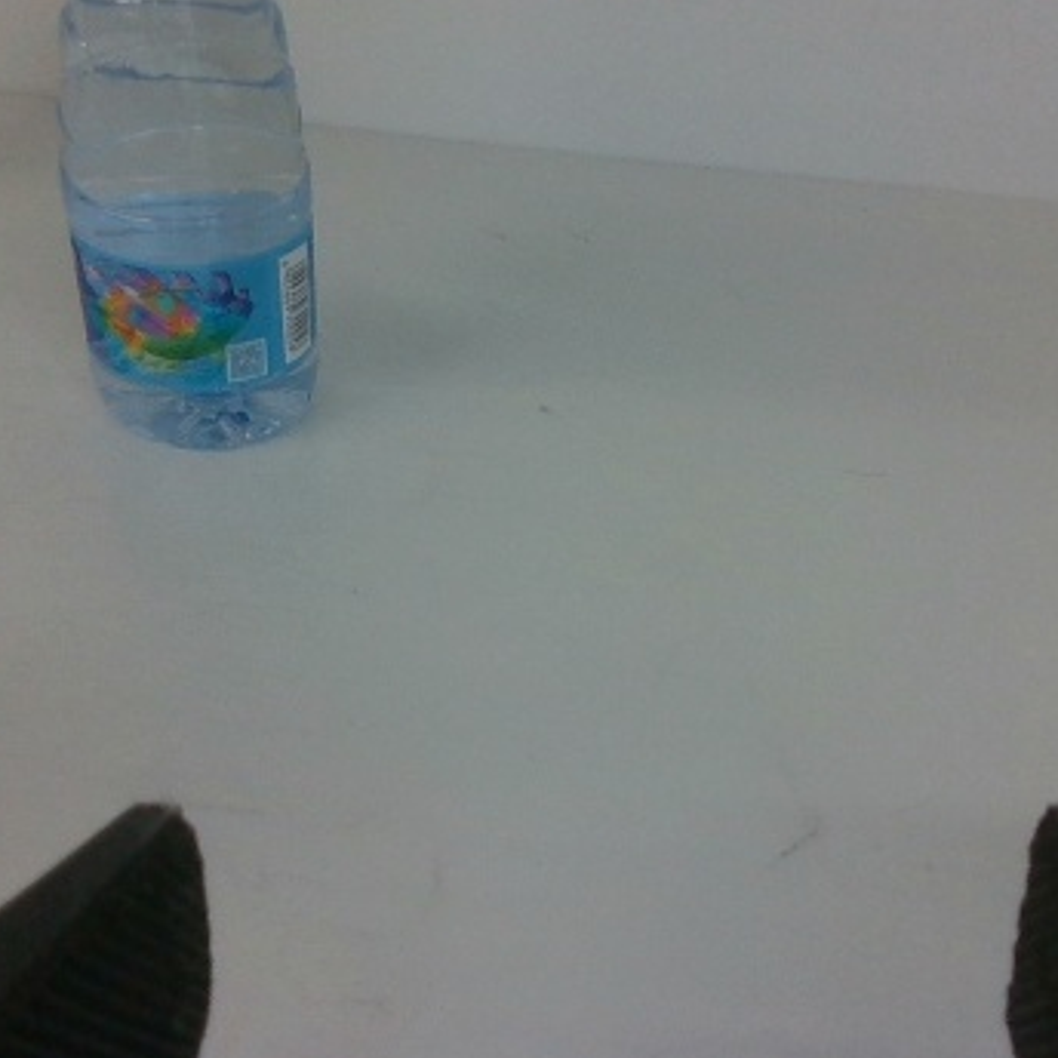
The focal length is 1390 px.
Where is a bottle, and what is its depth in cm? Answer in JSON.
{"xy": [182, 112], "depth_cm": 35.3}
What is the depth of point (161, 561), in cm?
36.3
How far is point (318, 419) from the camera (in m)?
0.42
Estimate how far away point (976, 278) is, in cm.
53.7
